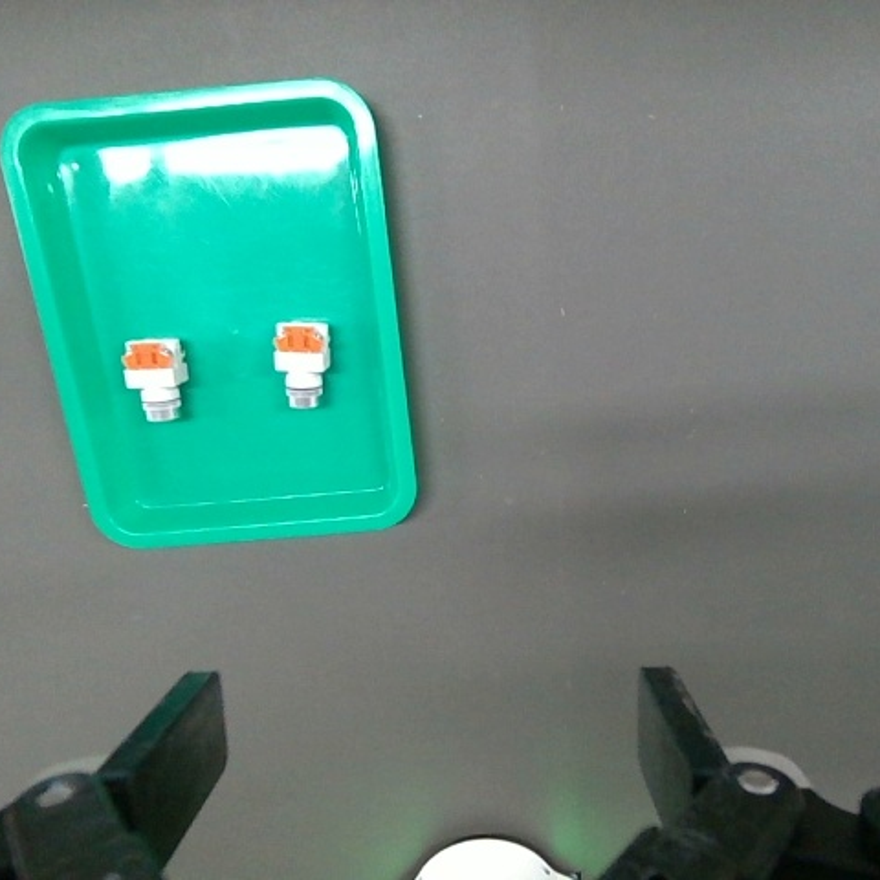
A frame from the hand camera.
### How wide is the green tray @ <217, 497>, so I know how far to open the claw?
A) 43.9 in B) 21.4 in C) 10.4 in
C

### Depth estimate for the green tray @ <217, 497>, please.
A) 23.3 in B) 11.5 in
A

